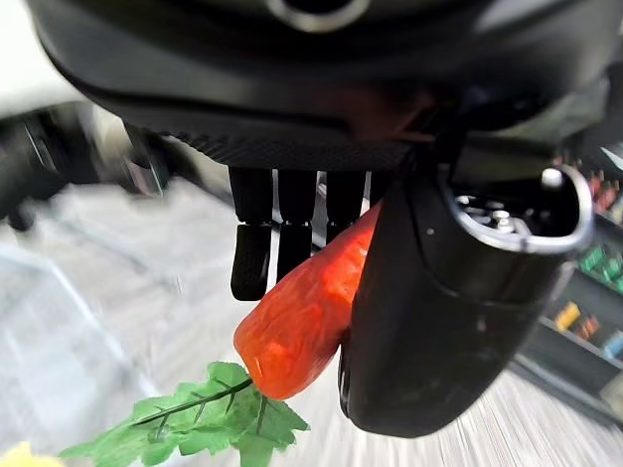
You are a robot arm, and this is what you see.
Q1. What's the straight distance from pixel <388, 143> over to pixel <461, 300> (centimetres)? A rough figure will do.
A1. Approx. 4 centimetres.

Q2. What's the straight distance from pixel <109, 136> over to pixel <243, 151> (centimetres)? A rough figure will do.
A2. Approx. 21 centimetres.

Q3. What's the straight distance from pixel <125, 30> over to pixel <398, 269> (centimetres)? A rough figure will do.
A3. Approx. 6 centimetres.

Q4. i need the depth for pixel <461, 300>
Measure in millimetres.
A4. Approx. 58 millimetres.

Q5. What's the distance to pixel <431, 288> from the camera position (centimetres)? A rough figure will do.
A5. Approx. 6 centimetres.

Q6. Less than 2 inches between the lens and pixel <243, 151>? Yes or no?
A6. No.

